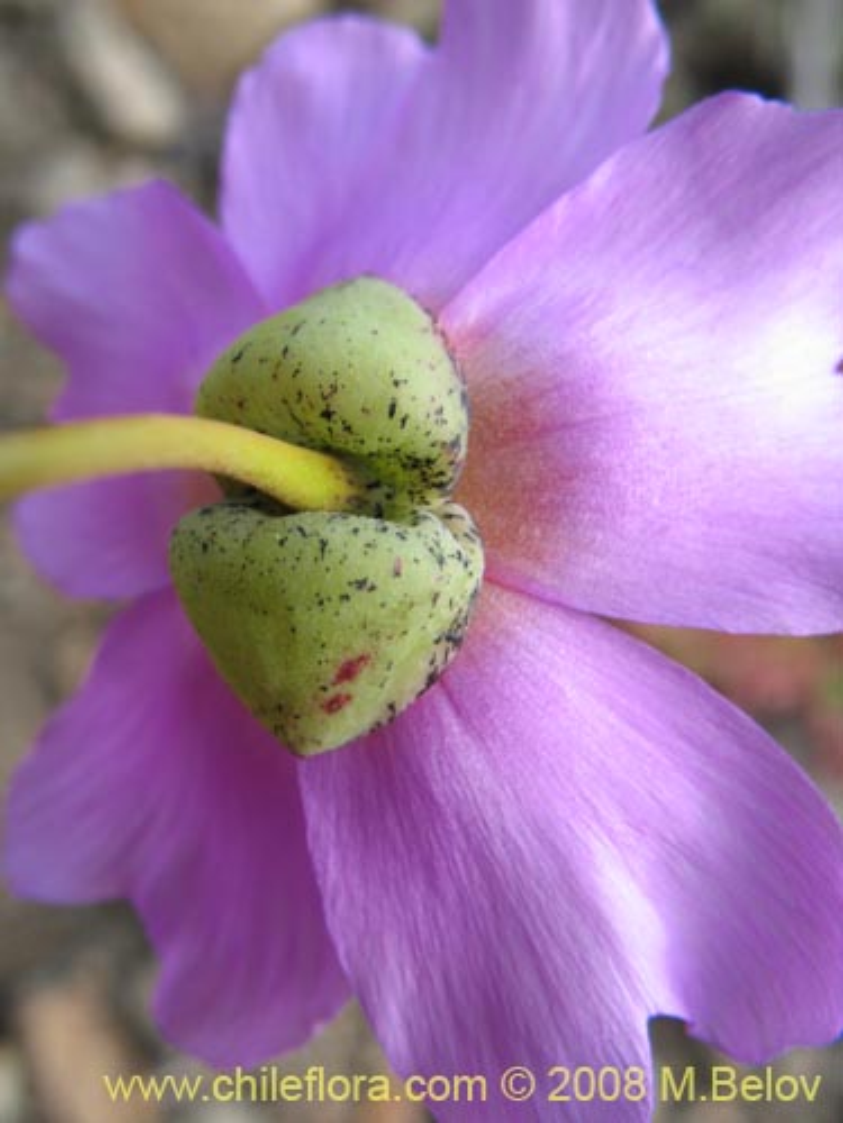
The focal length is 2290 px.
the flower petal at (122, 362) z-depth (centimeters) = 9.7
